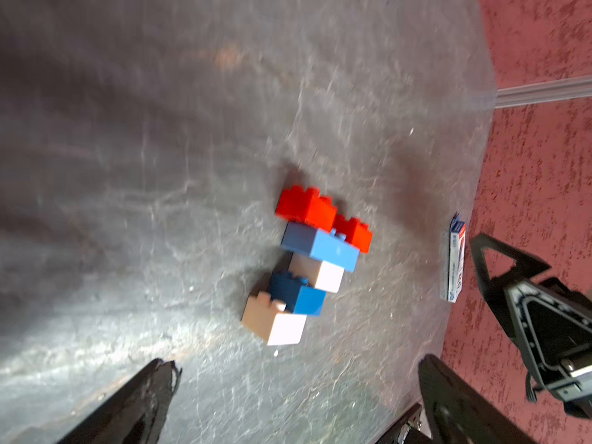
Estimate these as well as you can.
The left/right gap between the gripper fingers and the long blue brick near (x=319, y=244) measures 2 cm right.
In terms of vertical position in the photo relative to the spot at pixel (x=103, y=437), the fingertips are further up.
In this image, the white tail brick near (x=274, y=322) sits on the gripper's left.
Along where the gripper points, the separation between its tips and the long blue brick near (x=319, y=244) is 10 cm.
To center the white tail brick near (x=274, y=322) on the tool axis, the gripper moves 1 cm left and 4 cm down.
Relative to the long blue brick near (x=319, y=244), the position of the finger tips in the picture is lower.
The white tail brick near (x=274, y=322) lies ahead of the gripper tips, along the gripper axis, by 6 cm.
